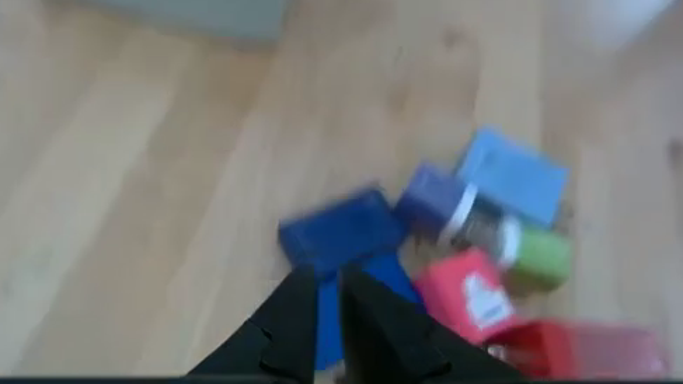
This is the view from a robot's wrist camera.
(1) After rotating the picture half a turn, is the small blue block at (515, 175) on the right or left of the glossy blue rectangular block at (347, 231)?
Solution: left
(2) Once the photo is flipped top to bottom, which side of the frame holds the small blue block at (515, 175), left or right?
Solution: right
